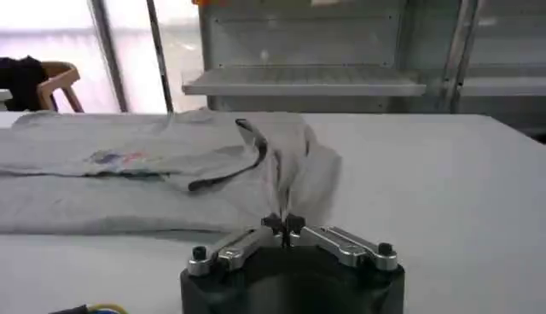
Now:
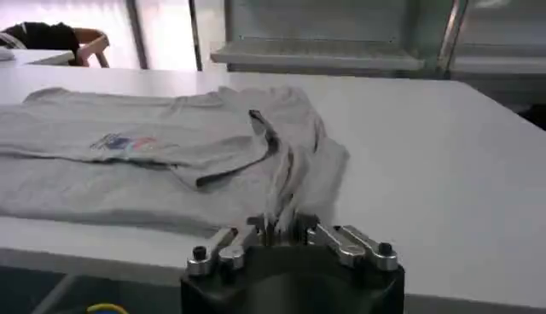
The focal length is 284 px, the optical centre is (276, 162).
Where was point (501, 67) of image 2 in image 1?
[514, 90]
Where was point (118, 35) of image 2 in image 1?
[92, 67]
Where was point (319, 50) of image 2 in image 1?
[306, 77]
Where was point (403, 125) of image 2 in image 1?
[428, 202]
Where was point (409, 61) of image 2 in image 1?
[408, 86]
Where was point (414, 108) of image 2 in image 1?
[437, 165]
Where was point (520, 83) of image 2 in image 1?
[532, 104]
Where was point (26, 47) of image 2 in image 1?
out of view
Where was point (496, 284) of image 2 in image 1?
out of view
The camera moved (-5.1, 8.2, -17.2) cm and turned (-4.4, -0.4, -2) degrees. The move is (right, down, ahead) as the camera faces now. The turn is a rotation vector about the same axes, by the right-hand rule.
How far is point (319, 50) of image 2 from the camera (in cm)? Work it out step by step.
In image 1: (306, 77)
Lens distortion: small
Without the rotation = (306, 77) rotated by (4.4, 0.4, 2) degrees = (312, 54)
Parallax in x = 312 - 319 = -7 px, too small to triangulate
Estimated depth ≈ 130.0 cm
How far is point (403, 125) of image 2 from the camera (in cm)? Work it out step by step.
In image 1: (428, 202)
Lens distortion: small
Without the rotation = (428, 202) rotated by (4.4, 0.4, 2) degrees = (428, 185)
Parallax in y = 185 - 125 = 60 px
Pixels from centre = 185 - 162 = 23 px
Depth = (focal length × move down - pixels from centre × move ahead) / parallax = (284 × 8.2 - 23 × (-17.2)) / 60 = (2328.8 - (-395.6)) / 60 = 2724.4 / 60 = 45.4 cm
